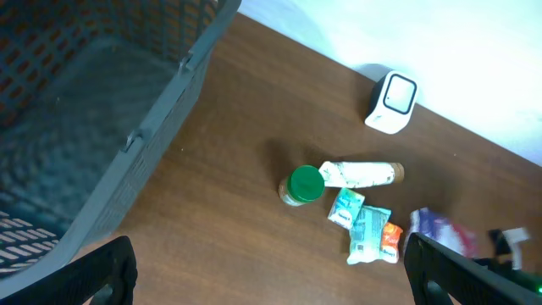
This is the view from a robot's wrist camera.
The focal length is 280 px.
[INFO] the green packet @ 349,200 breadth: 0.055 meters
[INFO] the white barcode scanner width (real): 0.096 meters
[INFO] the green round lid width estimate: 0.068 meters
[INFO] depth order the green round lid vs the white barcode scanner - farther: The white barcode scanner
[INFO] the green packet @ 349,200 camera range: 0.577 meters
